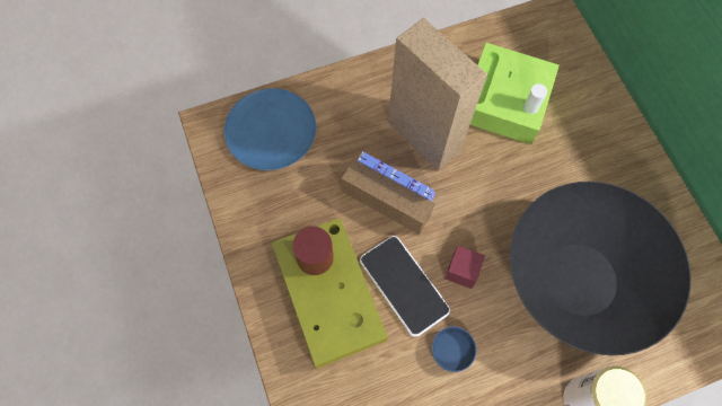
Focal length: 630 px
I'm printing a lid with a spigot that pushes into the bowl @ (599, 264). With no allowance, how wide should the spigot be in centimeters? 24.1
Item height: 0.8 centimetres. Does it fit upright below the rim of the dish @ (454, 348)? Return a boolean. True
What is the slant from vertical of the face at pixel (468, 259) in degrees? 90
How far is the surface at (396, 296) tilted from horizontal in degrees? 0
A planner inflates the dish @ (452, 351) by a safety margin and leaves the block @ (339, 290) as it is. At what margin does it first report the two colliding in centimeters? 6.3
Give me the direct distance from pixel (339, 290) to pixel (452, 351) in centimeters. 18.3
